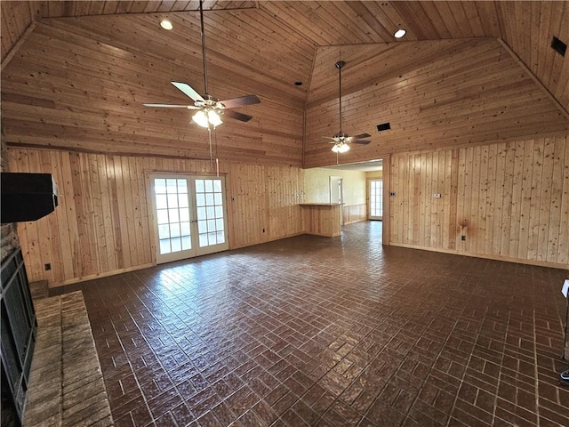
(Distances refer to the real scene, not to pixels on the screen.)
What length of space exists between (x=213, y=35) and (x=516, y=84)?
16.6ft

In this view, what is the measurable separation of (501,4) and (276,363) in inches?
186

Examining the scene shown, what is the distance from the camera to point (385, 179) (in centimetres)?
660

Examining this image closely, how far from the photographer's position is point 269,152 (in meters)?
7.16

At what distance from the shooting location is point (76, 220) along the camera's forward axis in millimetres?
4469

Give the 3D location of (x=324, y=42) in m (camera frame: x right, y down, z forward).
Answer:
(0.70, -2.98, 4.21)

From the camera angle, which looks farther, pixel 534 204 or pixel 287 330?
pixel 534 204

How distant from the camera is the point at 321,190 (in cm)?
941

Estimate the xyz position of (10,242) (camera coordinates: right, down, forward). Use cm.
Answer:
(-293, 31, 258)

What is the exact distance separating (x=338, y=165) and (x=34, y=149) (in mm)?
6921

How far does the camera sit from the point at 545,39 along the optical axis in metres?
2.82

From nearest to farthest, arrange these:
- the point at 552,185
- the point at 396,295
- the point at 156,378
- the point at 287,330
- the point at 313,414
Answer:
1. the point at 313,414
2. the point at 156,378
3. the point at 287,330
4. the point at 396,295
5. the point at 552,185

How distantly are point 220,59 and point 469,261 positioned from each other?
6.27 m

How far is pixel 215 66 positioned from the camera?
14.5ft

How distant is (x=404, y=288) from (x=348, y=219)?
687cm

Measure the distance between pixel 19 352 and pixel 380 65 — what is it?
6.36 metres

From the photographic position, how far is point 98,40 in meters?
3.48

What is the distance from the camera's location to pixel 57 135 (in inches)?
160

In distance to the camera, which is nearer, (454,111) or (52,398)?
(52,398)

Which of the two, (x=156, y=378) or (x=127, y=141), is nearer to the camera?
(x=156, y=378)

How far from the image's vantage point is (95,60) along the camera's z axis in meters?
3.62

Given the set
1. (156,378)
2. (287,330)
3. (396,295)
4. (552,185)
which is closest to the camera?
(156,378)

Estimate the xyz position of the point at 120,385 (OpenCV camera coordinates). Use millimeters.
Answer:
(-1356, 1423, 2002)
